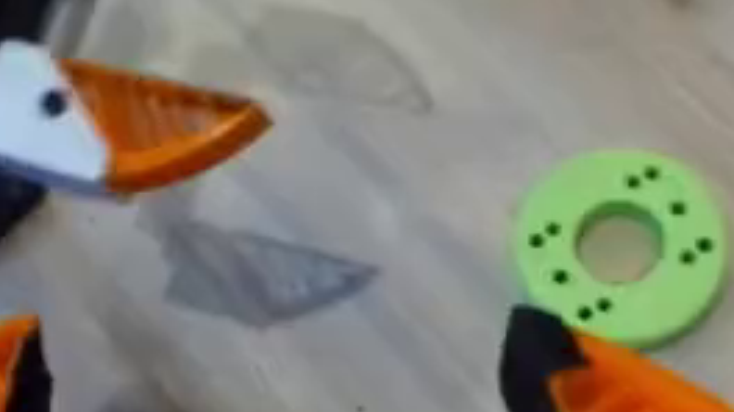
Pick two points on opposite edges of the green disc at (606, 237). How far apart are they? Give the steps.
Physical size ≈ 8.8 cm
Edge pixels: (522, 210), (725, 277)
Apparent size = √((725 − 522)² + (277 − 210)²) = 214 px
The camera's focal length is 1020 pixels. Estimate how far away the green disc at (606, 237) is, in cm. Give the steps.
Depth = focal length × physical size ÷ apparent size = 1020 × 8.8 ÷ 214 = 41.9 cm
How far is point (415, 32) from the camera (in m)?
0.507
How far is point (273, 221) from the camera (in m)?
0.504
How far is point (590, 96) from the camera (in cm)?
47.6
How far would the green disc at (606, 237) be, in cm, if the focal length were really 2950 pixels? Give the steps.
Depth = focal length × physical size ÷ apparent size = 2950 × 8.8 ÷ 214 = 121.3 cm
